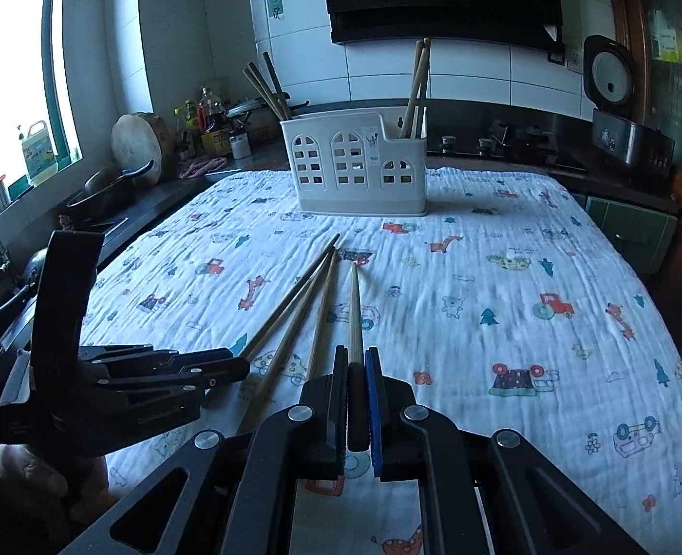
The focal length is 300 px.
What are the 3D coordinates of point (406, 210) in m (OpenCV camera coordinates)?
(0.087, -0.089, 0.390)

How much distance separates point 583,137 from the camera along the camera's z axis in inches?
32.46

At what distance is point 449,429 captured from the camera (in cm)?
6.9

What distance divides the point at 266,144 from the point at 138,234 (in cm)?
62.8

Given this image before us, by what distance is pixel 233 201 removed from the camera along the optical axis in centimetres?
54.5

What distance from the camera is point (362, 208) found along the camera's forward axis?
40.4cm

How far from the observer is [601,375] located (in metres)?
0.155

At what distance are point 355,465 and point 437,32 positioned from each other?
1.221 metres

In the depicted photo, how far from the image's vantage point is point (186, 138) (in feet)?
3.033

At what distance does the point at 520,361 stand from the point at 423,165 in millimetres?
265

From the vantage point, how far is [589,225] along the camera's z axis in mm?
334

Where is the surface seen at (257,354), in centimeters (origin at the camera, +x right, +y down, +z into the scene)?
(-6.7, 6.1, 22.9)

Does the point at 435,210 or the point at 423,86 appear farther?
the point at 435,210

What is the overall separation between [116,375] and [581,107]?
4.894 ft

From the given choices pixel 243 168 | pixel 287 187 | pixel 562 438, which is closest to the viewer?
pixel 562 438

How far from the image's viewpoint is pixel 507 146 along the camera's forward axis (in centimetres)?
74.9

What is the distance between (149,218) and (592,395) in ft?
3.036

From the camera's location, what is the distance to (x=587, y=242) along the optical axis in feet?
0.979

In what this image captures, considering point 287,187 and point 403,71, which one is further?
point 403,71

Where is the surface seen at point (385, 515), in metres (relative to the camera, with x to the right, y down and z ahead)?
(0.022, 0.127, 0.122)

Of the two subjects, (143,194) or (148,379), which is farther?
(143,194)

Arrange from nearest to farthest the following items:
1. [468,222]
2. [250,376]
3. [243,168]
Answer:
1. [250,376]
2. [468,222]
3. [243,168]

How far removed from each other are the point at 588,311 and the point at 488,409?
6.04 inches
